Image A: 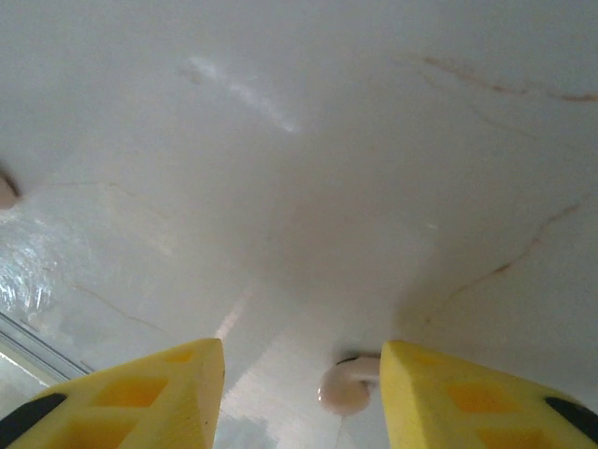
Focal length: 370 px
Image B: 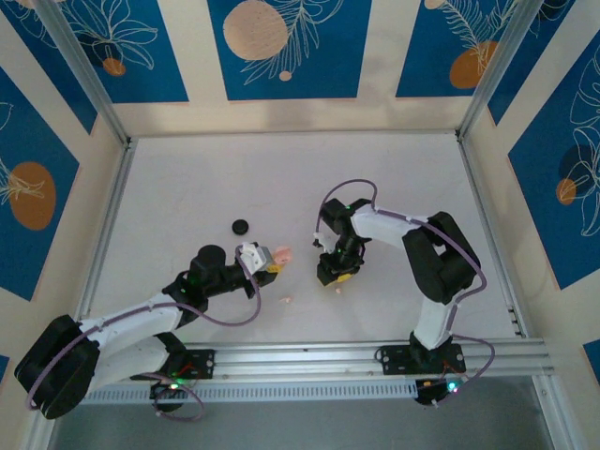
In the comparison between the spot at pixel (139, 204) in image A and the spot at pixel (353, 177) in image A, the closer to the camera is the spot at pixel (353, 177) in image A.
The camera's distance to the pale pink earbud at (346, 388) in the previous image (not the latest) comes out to 110 millimetres.
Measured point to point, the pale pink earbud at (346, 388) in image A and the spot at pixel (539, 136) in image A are 86 millimetres apart.
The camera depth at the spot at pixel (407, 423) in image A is 72 millimetres.
